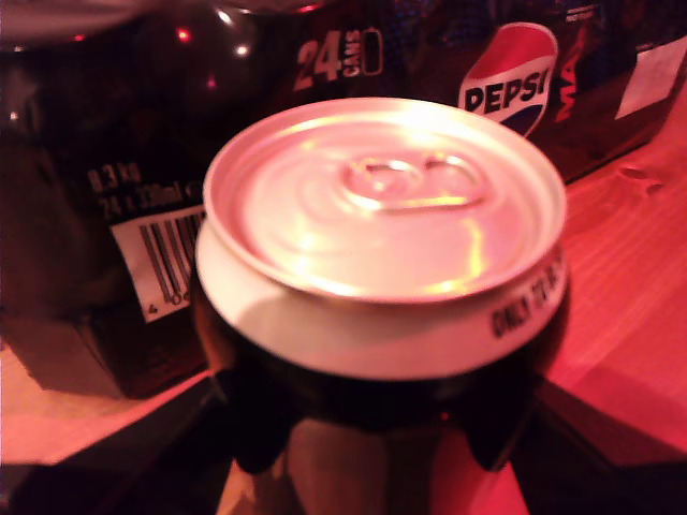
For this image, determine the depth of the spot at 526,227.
7.0cm
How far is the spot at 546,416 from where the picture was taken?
9.7cm
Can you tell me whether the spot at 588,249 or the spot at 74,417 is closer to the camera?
The spot at 74,417
